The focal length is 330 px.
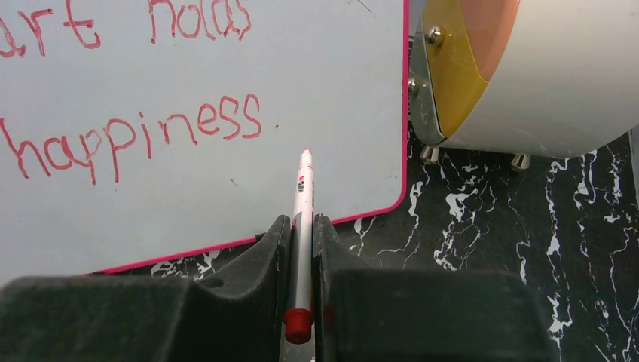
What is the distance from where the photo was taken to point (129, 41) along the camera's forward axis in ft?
0.821

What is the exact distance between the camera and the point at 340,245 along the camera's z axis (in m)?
0.106

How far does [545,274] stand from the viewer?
377 mm

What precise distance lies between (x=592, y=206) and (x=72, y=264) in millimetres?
608

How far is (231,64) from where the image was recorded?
0.901 ft

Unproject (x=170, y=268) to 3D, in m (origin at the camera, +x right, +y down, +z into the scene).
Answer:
(-0.161, 0.090, 0.350)

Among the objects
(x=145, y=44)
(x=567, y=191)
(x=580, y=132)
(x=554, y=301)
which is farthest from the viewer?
(x=567, y=191)

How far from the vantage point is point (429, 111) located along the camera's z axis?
14.64 inches

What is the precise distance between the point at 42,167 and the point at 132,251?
0.343 feet

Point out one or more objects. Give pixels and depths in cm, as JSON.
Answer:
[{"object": "marker", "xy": [304, 196], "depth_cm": 16.6}, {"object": "whiteboard", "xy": [331, 90], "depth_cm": 30.4}]

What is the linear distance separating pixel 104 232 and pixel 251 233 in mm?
135

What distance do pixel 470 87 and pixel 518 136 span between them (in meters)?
0.086

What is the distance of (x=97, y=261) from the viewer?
0.310 meters

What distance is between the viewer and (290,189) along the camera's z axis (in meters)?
0.333

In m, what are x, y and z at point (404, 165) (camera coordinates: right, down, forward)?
(0.091, -0.021, 0.355)

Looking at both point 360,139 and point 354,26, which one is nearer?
point 354,26

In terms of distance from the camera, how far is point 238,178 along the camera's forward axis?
1.032 feet

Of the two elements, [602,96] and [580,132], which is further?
[580,132]
